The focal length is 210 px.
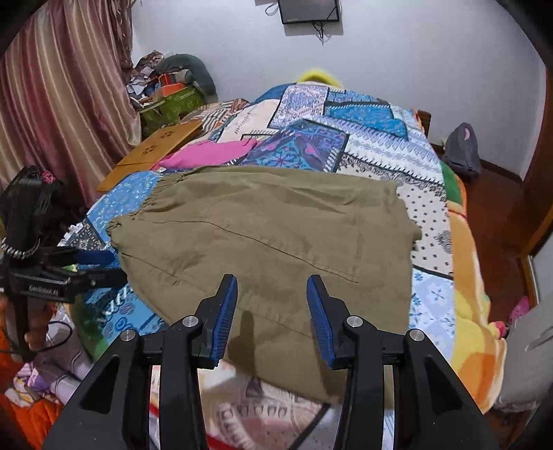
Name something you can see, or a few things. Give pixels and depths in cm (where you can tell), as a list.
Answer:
- curtain (62, 97)
- wooden lap tray (152, 152): 77.3 cm

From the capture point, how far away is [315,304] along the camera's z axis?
3.72 inches

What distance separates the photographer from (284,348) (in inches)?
5.27

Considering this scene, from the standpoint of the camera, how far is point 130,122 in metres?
1.410

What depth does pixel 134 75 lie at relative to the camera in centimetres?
132.8

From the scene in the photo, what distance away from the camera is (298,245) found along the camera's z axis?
199mm

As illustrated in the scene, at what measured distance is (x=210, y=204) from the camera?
23.2cm

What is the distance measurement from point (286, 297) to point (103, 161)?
6.036 feet

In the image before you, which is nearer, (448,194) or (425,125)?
(448,194)

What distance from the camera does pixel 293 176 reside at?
0.304 meters

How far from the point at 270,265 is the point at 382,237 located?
14.3cm

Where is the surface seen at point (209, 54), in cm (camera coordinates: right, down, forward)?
(-52.0, -148.9, 131.3)

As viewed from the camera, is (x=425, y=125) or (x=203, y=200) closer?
(x=203, y=200)

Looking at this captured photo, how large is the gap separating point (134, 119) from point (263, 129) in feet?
5.160

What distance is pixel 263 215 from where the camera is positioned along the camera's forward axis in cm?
21.7

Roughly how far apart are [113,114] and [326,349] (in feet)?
6.802

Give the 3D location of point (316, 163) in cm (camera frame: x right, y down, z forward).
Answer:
(8.7, -12.4, 38.8)

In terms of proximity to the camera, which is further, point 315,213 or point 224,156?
point 224,156
